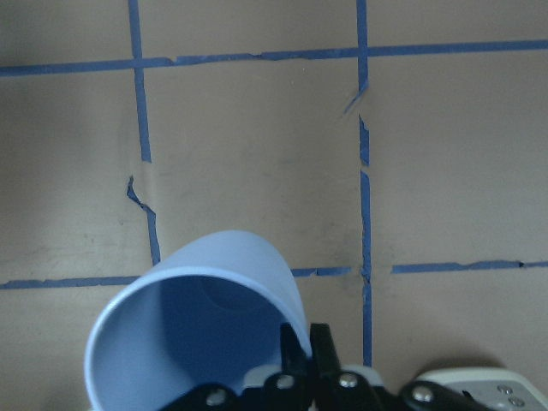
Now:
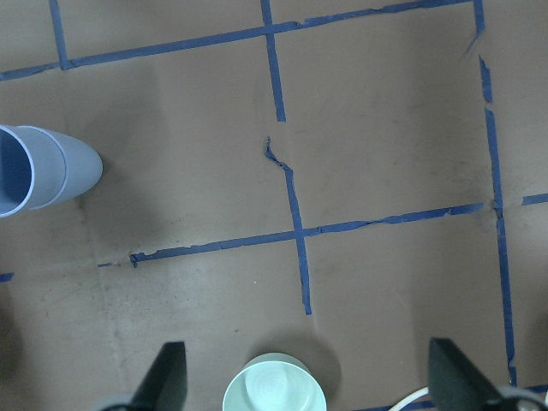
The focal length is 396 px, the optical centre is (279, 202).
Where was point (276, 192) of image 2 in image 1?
[136, 234]
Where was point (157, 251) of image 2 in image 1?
[10, 281]
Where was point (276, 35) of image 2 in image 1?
[145, 70]
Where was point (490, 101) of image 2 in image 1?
[366, 164]
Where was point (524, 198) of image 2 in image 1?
[393, 266]
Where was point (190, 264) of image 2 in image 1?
[43, 298]
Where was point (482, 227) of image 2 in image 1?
[347, 291]
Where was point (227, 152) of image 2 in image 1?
[87, 188]
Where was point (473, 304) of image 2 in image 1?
hidden
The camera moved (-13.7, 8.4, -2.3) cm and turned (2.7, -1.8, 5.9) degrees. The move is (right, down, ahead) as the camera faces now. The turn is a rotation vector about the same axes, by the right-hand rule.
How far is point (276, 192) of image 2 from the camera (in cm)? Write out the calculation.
Match in image 1: (136, 234)
Lens distortion: small
With the camera's turn undone = (136, 234) rotated by (-2.7, 1.8, -5.9) degrees = (154, 266)
Shift in x = 154 - 276 = -122 px
Pixels from centre = 154 - 279 = -125 px
Depth = (focal length * move right - pixels from centre * move ahead) / shift = (396 * (-13.7) - (-125) * (-2.3)) / (-122) = (-5425.2 - 287.5) / (-122) = -5712.7 / (-122) = 46.8 cm
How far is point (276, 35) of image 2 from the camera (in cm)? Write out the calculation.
Match in image 1: (145, 70)
Lens distortion: small
With the camera's turn undone = (145, 70) rotated by (-2.7, 1.8, -5.9) degrees = (149, 105)
Shift in x = 149 - 276 = -127 px
Pixels from centre = 149 - 279 = -130 px
Depth = (focal length * move right - pixels from centre * move ahead) / shift = (396 * (-13.7) - (-130) * (-2.3)) / (-127) = (-5425.2 - 299) / (-127) = -5724.2 / (-127) = 45.1 cm
